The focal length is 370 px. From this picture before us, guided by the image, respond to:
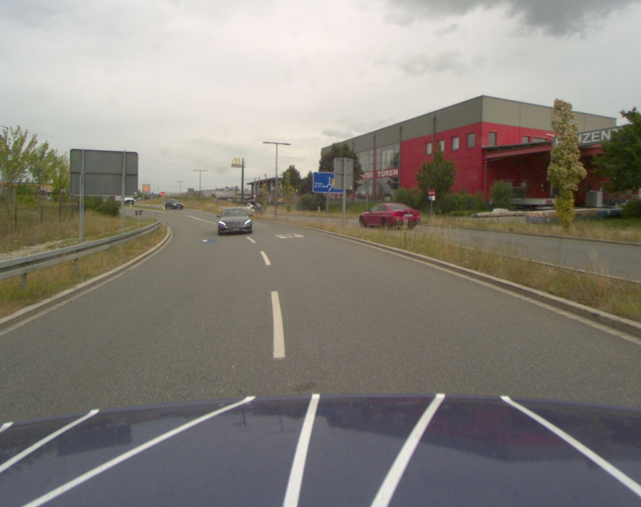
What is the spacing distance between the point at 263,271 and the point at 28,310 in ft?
15.3

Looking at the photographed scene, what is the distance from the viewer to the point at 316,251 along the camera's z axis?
12.6 m

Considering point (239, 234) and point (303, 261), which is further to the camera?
point (239, 234)

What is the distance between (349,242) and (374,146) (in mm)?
43353

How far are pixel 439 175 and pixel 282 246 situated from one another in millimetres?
23928

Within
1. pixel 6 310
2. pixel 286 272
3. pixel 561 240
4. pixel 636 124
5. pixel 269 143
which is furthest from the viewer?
pixel 269 143

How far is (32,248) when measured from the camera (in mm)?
14714

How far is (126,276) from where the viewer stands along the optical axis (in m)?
9.77

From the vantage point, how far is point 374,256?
36.3 feet

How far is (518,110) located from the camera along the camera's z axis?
122 ft

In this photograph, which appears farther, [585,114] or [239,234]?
[585,114]

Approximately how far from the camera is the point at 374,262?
9.98 meters

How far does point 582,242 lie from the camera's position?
12821 mm

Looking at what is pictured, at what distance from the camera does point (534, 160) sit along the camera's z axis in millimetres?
36718

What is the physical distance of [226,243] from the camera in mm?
16335

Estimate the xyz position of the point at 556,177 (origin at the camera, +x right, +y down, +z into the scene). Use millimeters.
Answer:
(9752, -3163, 15012)

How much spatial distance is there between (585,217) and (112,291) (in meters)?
25.3

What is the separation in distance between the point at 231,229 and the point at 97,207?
72.5 feet

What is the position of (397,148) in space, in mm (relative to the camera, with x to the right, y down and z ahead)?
(10594, -14347, 49395)

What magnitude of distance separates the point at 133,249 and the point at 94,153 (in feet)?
17.5

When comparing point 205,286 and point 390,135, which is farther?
point 390,135

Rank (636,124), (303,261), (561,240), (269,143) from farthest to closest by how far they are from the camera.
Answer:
(269,143) → (636,124) → (561,240) → (303,261)

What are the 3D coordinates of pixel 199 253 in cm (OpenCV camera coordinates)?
(-441, -2, 1352)
